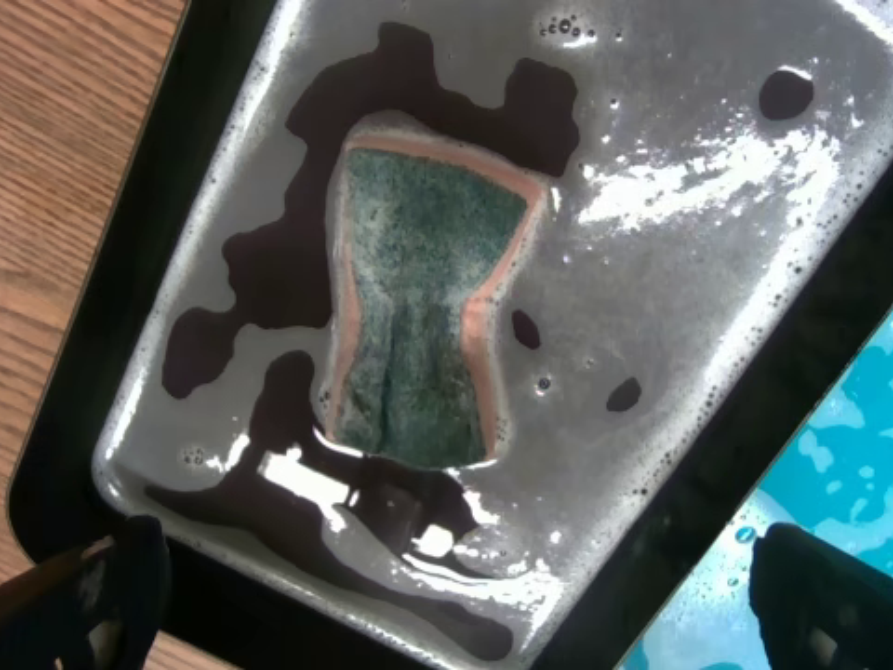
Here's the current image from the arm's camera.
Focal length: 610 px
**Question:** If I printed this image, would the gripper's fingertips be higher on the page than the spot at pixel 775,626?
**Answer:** yes

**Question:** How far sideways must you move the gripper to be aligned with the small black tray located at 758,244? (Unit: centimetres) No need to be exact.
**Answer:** right: 9 cm

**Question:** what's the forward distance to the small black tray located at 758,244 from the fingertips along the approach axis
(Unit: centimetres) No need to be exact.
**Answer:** about 10 cm

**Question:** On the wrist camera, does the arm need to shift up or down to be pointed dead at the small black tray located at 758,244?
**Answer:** up

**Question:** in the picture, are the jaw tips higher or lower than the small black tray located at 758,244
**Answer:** lower

